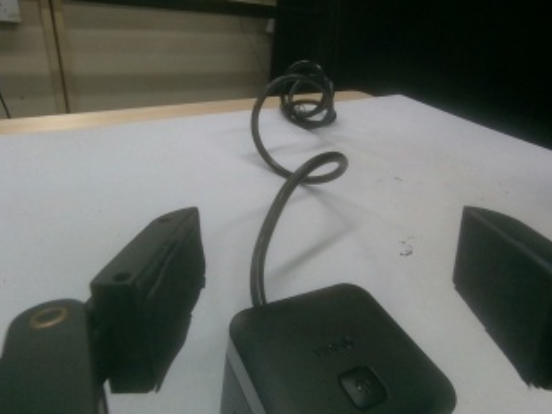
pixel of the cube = [333, 357]
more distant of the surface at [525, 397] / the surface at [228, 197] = surface at [228, 197]
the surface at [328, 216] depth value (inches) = 12.1
